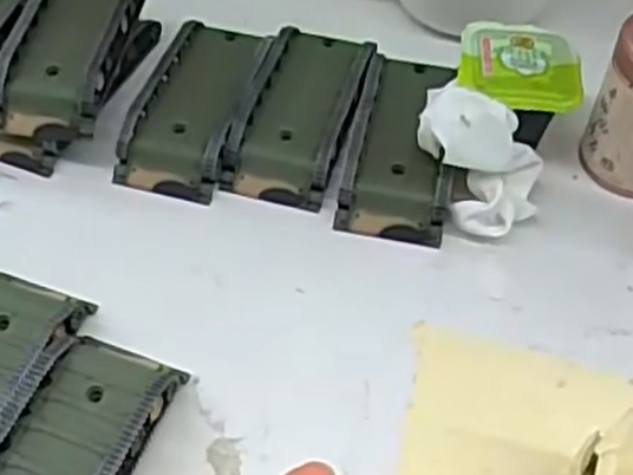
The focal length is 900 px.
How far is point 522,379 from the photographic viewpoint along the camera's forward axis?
0.320m

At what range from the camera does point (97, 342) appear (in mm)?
321

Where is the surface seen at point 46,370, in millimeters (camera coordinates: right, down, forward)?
(-89, 44, 296)

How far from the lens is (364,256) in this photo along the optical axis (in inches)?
13.79

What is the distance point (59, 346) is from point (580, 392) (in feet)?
0.591

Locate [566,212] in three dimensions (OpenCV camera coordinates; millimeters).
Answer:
(101, -10, 365)

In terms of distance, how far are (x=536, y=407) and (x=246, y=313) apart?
109 mm

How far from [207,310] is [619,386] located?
150 mm

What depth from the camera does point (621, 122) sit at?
352 mm

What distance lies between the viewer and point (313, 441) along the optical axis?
11.89 inches

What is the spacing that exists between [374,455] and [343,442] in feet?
0.037

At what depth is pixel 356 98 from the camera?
1.255 ft

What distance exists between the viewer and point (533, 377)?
321 millimetres

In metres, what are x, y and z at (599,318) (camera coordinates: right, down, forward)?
(0.105, 0.030, 0.337)

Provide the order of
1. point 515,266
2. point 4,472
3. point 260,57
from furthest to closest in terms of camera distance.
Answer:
point 260,57 → point 515,266 → point 4,472

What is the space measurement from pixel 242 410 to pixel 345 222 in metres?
0.090

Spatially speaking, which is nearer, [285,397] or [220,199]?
[285,397]

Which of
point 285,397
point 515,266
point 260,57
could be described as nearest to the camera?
point 285,397

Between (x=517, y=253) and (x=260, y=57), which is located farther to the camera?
(x=260, y=57)

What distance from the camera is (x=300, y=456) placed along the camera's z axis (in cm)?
29.9

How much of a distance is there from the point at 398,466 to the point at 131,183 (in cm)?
16.0

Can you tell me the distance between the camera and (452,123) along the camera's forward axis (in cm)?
34.2

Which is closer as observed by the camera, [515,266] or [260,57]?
[515,266]
